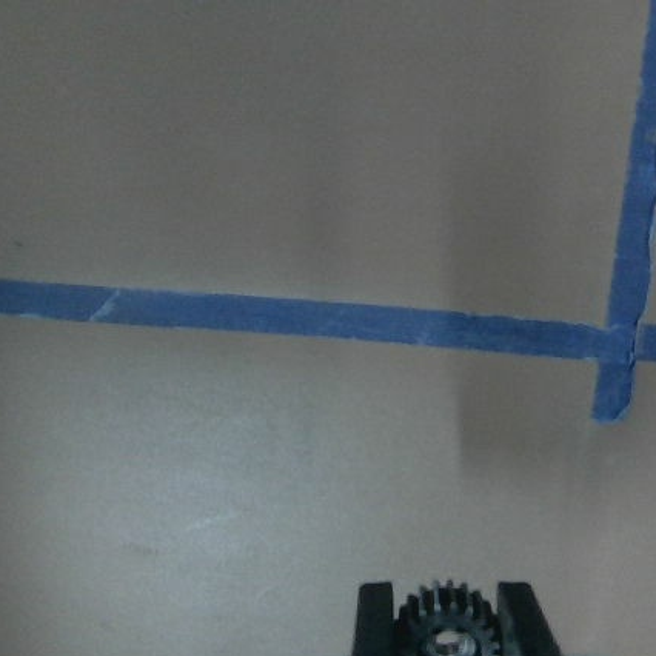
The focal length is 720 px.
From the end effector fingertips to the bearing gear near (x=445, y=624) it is 5 mm.
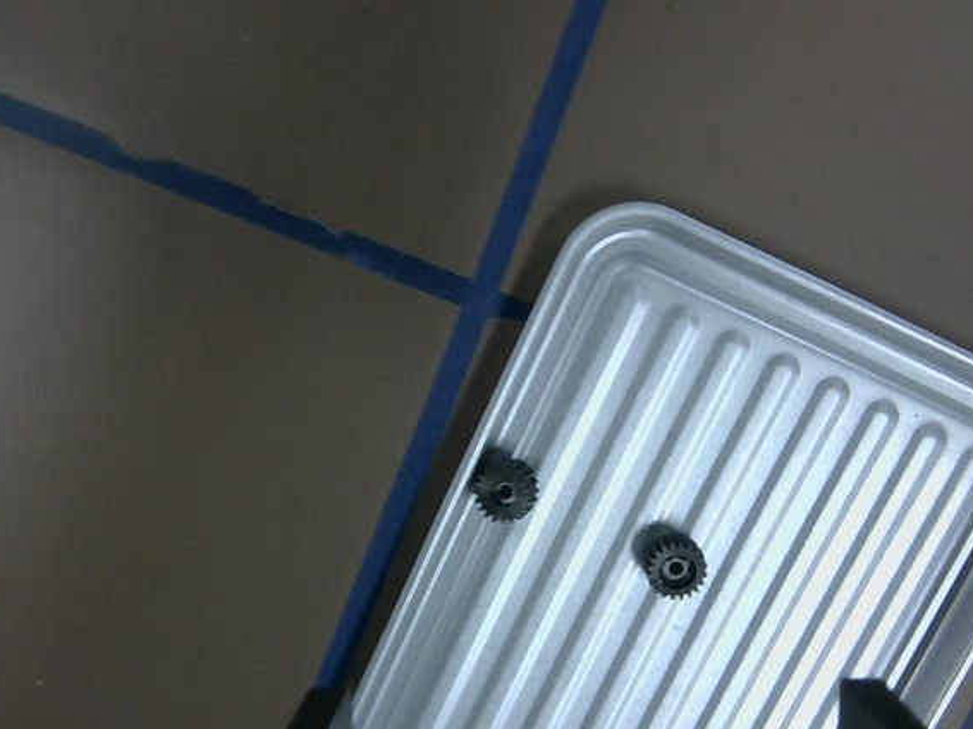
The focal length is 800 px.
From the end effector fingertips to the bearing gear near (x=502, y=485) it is 126 mm.
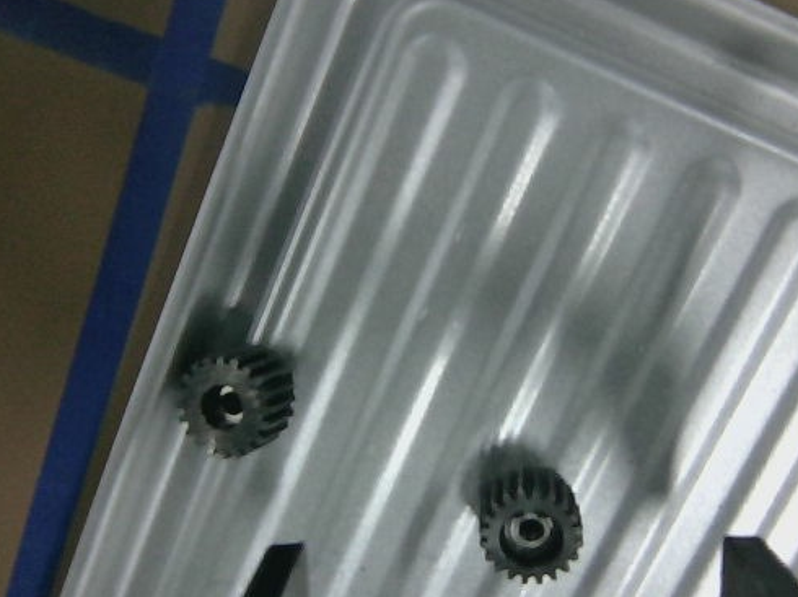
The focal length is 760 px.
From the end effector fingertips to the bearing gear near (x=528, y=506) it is 14 mm.
